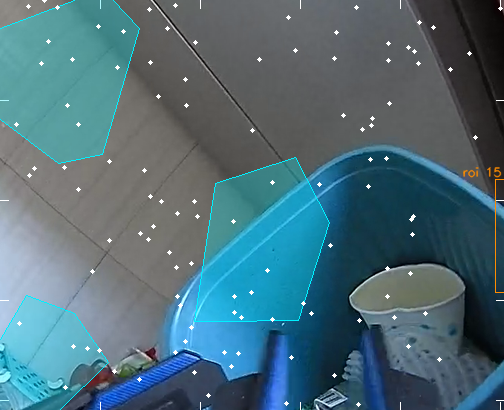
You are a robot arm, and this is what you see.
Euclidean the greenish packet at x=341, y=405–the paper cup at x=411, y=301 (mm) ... 104
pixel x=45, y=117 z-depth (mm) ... 1118
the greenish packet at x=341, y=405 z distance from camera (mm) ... 334
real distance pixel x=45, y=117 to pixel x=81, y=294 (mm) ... 513
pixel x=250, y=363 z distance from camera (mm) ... 323
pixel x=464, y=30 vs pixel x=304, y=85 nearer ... pixel x=464, y=30
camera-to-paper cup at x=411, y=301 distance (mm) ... 310
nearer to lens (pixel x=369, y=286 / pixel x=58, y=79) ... pixel x=369, y=286
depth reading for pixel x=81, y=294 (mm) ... 1262
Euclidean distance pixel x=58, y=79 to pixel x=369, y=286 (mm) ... 1067
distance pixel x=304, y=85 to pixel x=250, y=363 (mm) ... 496
